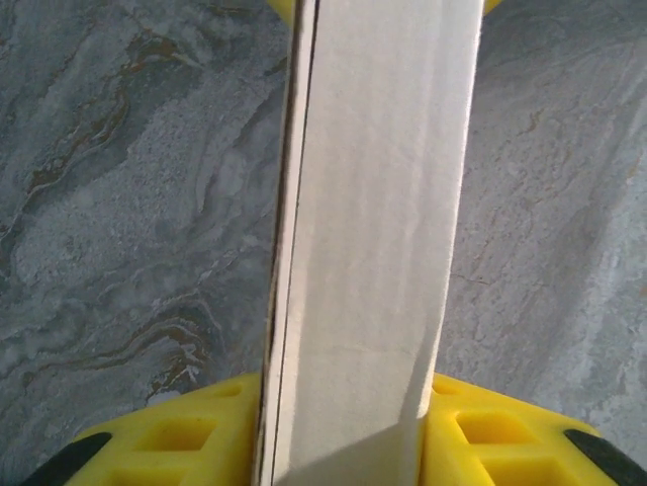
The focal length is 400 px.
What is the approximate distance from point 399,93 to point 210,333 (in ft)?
0.593

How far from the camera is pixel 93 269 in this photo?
227 mm

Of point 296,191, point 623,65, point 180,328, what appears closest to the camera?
point 296,191

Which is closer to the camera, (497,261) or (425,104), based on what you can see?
(425,104)

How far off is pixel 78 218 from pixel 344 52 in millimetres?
224

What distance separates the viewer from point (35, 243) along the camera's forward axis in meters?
0.235

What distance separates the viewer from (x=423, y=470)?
0.069m

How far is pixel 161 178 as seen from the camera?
219 millimetres

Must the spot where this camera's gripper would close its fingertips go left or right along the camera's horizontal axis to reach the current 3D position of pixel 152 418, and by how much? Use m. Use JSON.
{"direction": "left", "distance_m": 0.032}

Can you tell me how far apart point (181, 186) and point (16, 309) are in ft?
0.428

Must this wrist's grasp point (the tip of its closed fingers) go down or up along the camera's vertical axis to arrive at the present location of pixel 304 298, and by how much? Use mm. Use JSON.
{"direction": "up", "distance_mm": 26}

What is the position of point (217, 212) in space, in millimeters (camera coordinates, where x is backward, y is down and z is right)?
(-212, -17, -59)

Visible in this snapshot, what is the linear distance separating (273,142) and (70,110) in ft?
0.423

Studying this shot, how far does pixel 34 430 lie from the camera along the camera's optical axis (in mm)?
233

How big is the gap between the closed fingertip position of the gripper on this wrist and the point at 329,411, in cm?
2.8

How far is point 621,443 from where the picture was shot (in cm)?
17.3

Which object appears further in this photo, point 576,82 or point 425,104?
point 576,82

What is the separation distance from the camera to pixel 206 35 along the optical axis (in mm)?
215

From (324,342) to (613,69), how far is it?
0.638 ft

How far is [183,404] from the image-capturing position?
7.4 centimetres

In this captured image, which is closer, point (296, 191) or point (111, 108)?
point (296, 191)

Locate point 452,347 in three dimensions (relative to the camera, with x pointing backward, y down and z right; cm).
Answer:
(-18.8, 4.9, 5.9)

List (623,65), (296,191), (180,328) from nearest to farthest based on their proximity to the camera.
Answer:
1. (296,191)
2. (623,65)
3. (180,328)

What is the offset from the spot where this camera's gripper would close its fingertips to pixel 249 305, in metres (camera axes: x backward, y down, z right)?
(-0.115, -0.003, -0.043)

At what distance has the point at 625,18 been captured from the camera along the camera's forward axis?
176 mm

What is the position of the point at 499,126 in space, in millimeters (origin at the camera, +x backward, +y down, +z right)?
(-185, -55, 81)

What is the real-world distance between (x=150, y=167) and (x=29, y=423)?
0.169m
